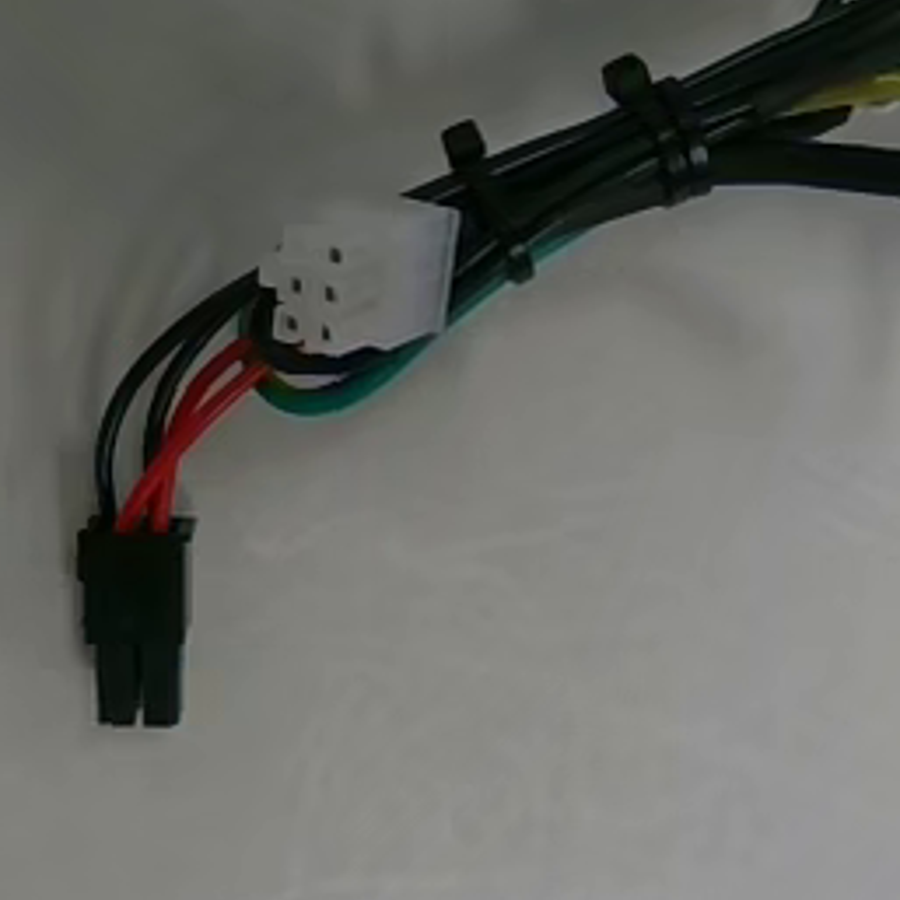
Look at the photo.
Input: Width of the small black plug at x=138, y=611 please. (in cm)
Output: 1.3cm
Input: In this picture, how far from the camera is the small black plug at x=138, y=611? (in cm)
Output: 17.2cm
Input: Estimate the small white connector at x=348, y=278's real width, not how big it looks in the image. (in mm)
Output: 15mm
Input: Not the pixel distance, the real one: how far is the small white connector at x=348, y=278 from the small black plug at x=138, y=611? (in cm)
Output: 5.5cm
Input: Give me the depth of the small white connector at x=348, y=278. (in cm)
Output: 14.0cm
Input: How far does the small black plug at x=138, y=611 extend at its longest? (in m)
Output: 0.025m
